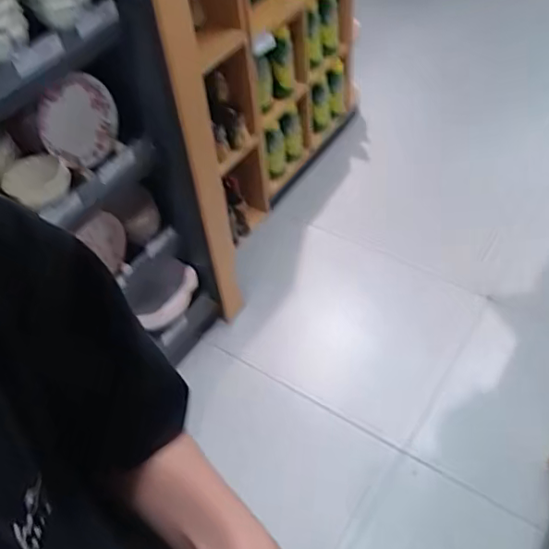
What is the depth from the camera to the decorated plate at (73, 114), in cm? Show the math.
Edge pixels: (79, 71), (79, 168)
Real size parallel to the image plane ≈ 22.1 cm
Size in pixels = 168 - 71 = 97 px
Focal length ≈ 570 px
Depth = focal length * real size / size in pixels = 570 * 22.1 / 97 = 129.9 cm
